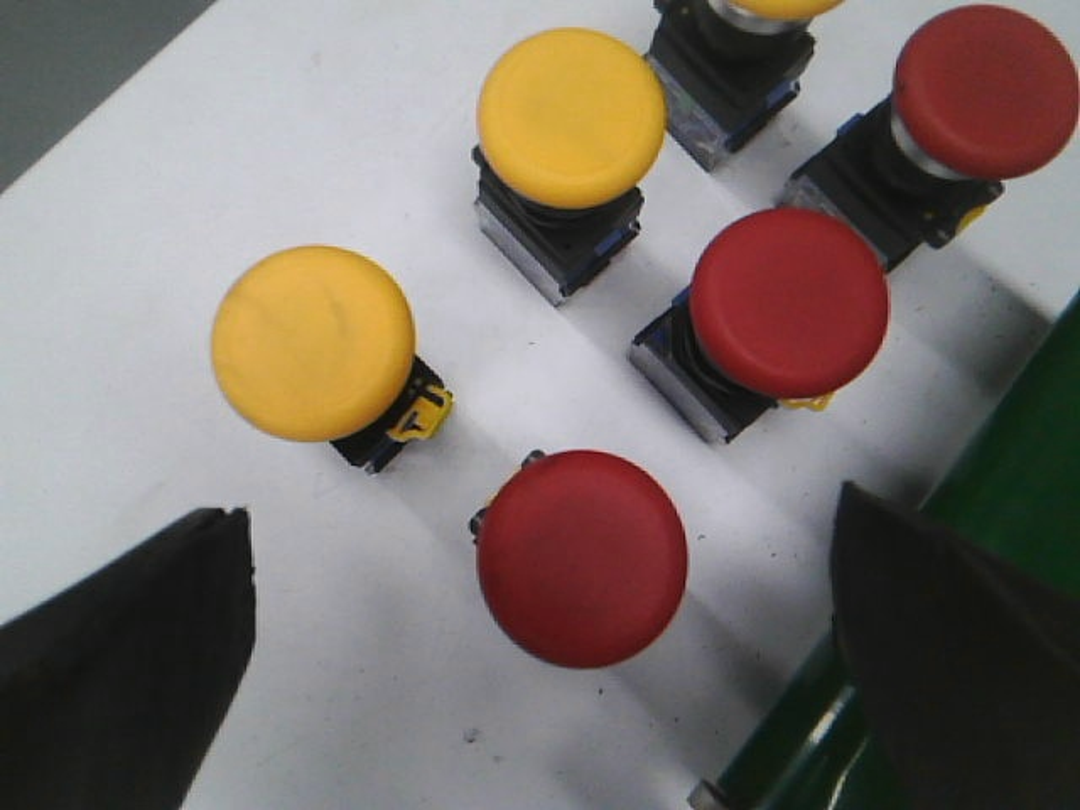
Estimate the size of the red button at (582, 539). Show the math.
Real span ~ 3.8 cm
Edges: (582, 451), (582, 667)
Apparent span = 667 - 451 = 216 px
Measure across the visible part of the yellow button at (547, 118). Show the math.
Real span ~ 3.7 cm
Edges: (478, 118), (664, 118)
Apparent span = 664 - 478 = 186 px
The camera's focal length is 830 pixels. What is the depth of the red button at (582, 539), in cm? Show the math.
Depth = focal length * real span / apparent span = 830 * 3.8 / 216 = 14.6 cm
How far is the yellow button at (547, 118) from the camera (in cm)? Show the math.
Depth = focal length * real span / apparent span = 830 * 3.7 / 186 = 16.5 cm
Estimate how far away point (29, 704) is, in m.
0.060
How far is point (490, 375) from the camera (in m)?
0.231
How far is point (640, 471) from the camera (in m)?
0.153
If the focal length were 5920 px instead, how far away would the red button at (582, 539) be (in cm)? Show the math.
Depth = focal length * real span / apparent span = 5920 * 3.8 / 216 = 104.1 cm
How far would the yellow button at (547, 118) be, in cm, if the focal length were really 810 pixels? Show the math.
Depth = focal length * real span / apparent span = 810 * 3.7 / 186 = 16.1 cm
